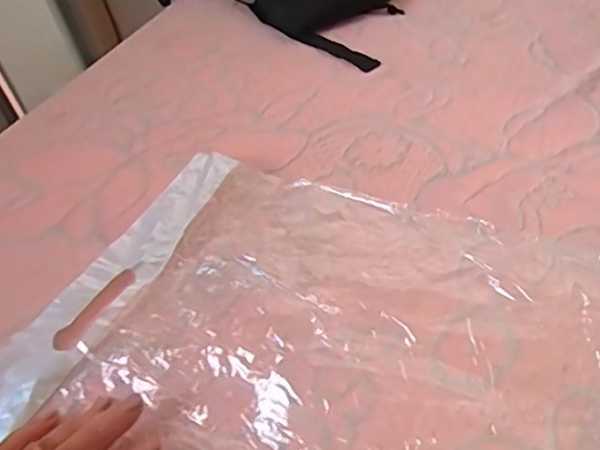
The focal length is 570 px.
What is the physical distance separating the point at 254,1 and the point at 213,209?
1.215 ft

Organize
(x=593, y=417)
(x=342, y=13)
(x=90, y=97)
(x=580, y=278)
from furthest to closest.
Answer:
(x=342, y=13) → (x=90, y=97) → (x=580, y=278) → (x=593, y=417)

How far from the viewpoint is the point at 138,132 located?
574mm

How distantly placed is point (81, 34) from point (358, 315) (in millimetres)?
1184

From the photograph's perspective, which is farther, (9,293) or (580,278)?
(9,293)

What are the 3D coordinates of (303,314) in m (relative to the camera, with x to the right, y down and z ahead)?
(0.005, 0.059, 0.398)

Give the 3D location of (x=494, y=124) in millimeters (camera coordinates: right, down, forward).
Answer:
(186, -97, 520)

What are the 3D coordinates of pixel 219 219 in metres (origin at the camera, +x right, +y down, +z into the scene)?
(-0.058, -0.005, 0.461)

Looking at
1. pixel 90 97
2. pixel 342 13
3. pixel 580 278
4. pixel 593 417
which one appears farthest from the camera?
pixel 342 13

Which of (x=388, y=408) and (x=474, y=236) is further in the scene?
(x=474, y=236)

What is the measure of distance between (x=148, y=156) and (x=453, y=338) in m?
0.33

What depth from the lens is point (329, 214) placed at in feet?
1.47

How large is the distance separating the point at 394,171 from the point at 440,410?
0.735 feet

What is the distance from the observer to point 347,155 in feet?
1.70

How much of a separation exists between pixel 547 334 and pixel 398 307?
0.10 metres

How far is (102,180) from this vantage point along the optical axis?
530 millimetres

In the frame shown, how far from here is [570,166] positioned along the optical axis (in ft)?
1.55

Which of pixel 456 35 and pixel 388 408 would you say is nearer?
pixel 388 408

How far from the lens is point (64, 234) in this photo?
0.49 m

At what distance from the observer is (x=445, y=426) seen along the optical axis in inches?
13.33

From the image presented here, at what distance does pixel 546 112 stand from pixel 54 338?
1.469 ft

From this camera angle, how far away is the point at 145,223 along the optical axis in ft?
1.57

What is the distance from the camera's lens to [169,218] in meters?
0.48
